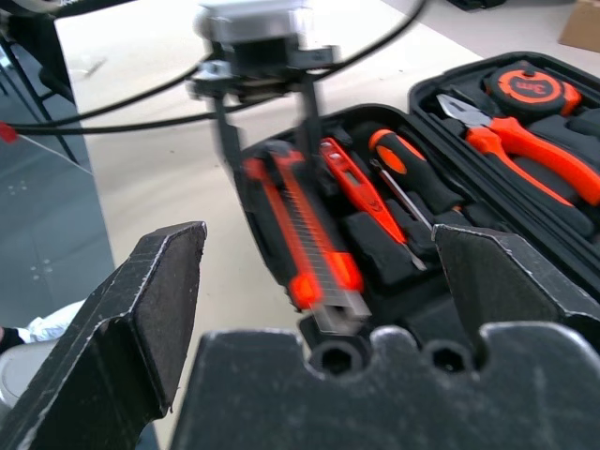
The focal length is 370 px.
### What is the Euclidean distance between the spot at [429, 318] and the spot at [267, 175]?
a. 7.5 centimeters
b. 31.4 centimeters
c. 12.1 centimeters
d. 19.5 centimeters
c

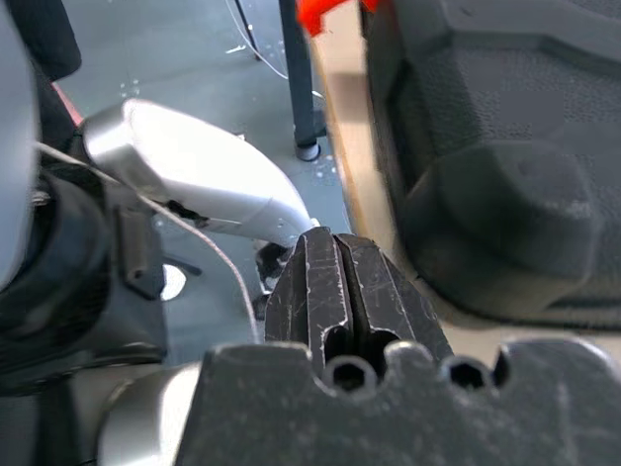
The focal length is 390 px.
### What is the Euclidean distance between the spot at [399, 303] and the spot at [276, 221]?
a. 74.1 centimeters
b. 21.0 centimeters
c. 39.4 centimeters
c

